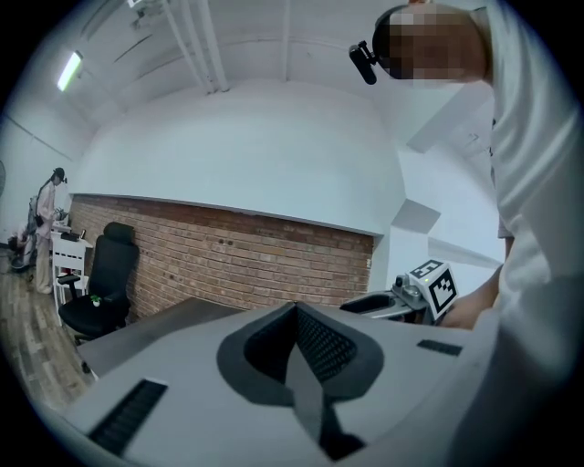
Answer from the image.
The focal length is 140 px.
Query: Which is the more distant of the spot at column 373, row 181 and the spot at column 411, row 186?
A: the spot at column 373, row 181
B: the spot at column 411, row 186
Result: A
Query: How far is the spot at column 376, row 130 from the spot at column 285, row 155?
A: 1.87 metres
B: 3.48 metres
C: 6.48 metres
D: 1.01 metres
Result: D
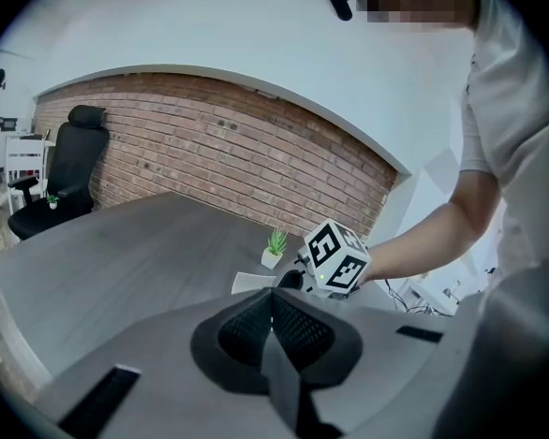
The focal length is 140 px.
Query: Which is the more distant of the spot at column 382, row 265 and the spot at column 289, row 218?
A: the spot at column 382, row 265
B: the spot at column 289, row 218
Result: B
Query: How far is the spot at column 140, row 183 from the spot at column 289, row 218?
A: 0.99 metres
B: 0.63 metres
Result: A
